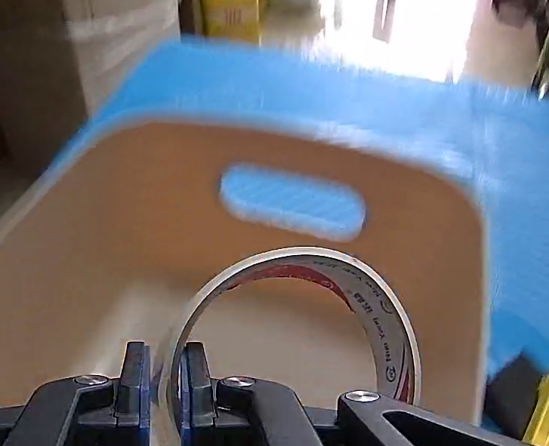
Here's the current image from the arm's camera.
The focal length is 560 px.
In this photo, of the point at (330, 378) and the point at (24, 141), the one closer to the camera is the point at (330, 378).
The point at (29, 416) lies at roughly 7.9 centimeters from the camera.
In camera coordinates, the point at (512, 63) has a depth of 156.7 centimeters.
